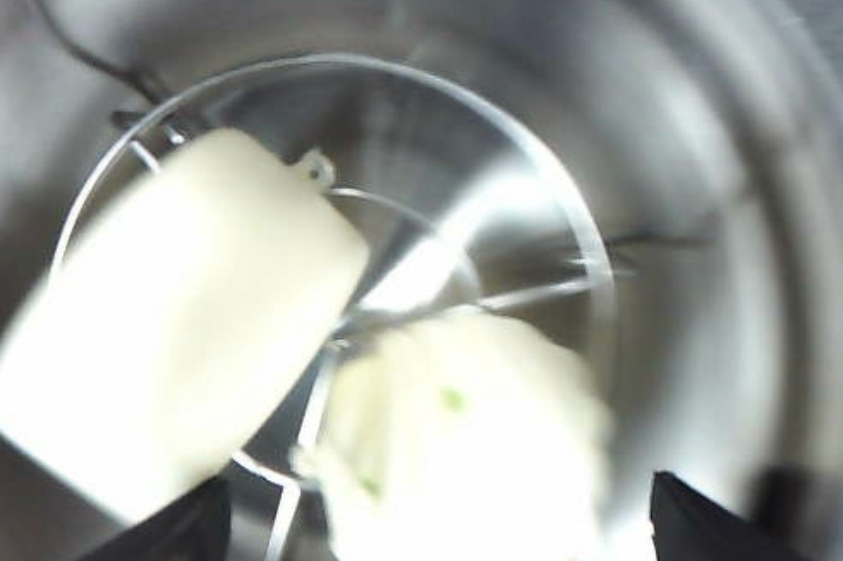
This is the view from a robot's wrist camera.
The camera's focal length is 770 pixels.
Question: Is the closest approach of the TCP's axis to the smooth cream bun @ x=170, y=343 within 3 cm? True or false?
Answer: False.

